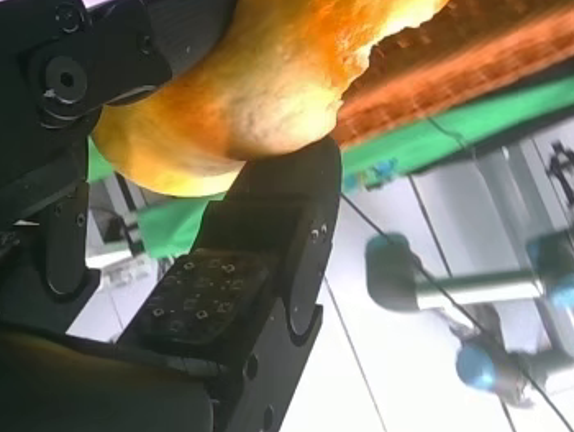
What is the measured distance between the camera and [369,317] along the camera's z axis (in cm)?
196.3

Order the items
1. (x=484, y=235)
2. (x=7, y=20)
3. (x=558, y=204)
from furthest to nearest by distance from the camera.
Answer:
(x=484, y=235), (x=558, y=204), (x=7, y=20)

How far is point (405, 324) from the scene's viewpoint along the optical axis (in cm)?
194.8

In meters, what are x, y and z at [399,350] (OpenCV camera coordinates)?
(0.331, 0.403, 1.958)

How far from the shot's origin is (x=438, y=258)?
6.258ft

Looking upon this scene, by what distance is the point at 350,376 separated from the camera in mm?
1973

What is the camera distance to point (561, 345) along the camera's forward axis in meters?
1.687

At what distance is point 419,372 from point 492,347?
12.94 inches

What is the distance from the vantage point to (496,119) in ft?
3.138

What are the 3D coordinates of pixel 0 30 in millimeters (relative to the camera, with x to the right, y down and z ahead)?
(-34, -22, 71)

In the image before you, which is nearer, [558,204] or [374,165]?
[374,165]

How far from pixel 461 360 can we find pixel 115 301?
92.0cm

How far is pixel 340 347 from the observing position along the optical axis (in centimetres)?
197.2

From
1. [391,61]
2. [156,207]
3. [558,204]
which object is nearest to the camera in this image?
[391,61]

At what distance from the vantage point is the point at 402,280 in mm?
1516

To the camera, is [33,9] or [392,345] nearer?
[33,9]

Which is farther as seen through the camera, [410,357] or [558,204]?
[410,357]

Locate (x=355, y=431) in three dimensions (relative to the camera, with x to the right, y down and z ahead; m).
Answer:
(0.203, 0.653, 1.968)

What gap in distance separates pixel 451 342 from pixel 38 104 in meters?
1.957

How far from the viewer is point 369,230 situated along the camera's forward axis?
1.936m

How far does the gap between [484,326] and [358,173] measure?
0.928 metres

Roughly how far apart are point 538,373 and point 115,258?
120.7 cm

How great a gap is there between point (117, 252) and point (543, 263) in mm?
989
